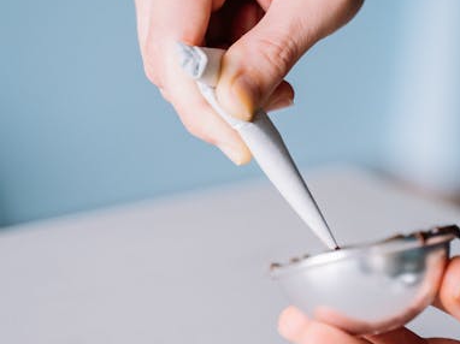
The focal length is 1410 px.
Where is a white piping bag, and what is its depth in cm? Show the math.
Pixel: (258, 141)
Endpoints: (181, 42), (337, 247)
Span in the image = sqrt((337 - 181)^2 + (247 - 42)^2) = 258 px
True span ≈ 10.1 cm
Distance from the camera = focal length * true span / span in the image = 1410 * 10.1 / 258 = 55.2 cm
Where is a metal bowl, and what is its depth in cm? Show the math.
Pixel: (369, 279)
Endpoints: (287, 296), (446, 262)
Span in the image = sqrt((446 - 287)^2 + (296 - 262)^2) = 163 px
True span ≈ 5.7 cm
Distance from the camera = focal length * true span / span in the image = 1410 * 5.7 / 163 = 49.3 cm
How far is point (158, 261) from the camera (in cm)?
71.7
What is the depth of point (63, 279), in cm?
69.2
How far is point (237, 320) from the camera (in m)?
0.655
